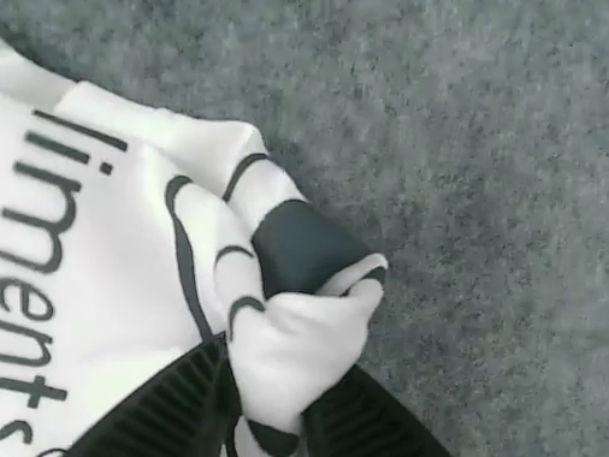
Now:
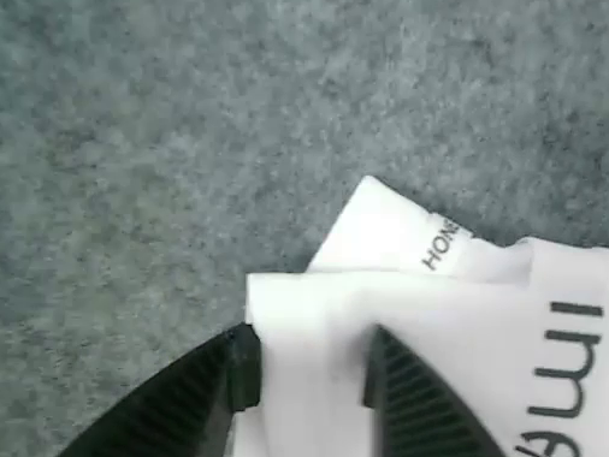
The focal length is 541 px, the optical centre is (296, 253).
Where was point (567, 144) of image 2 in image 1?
[168, 11]
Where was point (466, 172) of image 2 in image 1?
[54, 3]
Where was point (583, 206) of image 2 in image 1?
[178, 82]
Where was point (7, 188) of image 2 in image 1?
out of view
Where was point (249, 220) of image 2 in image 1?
out of view
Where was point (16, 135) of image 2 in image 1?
out of view
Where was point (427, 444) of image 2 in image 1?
on the gripper
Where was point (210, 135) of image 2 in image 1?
out of view
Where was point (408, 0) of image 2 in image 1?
out of view
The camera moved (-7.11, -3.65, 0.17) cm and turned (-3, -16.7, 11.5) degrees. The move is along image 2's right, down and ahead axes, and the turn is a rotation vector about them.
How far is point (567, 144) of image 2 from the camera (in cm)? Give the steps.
In image 1: (168, 11)
Lens distortion: small
Corrected for the turn = (168, 11) rotated by (3, 16.7, -11.5) degrees = (278, 1)
Disparity in x = 278 − 567 = -289 px
Pixels from centre = 278 − 296 = -18 px
Depth = (focal length × move right − pixels from centre × move ahead) ÷ disparity = (541 × (-7.11) − (-18) × 0.17) ÷ (-289) = (-3846.51 − (-3.06)) ÷ (-289) = -3843.45 ÷ (-289) = 13.3 cm
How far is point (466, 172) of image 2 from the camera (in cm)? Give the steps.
In image 1: (54, 3)
Lens distortion: small
Corrected for the turn = (54, 3) rotated by (3, 16.7, -11.5) degrees = (178, 28)
Disparity in x = 178 − 466 = -288 px
Pixels from centre = 178 − 296 = -118 px
Depth = (focal length × move right − pixels from centre × move ahead) ÷ disparity = (541 × (-7.11) − (-118) × 0.17) ÷ (-288) = (-3846.51 − (-20.06)) ÷ (-288) = -3826.45 ÷ (-288) = 13.3 cm
